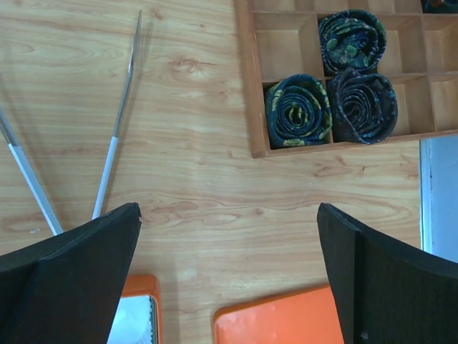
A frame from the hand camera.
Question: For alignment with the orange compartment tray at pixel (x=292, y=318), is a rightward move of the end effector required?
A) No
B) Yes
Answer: B

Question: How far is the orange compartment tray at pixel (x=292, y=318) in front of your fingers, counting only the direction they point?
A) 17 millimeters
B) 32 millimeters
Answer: B

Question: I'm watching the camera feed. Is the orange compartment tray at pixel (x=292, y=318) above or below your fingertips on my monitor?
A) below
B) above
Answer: A

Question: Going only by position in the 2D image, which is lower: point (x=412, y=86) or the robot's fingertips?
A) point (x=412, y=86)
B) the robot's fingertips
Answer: B

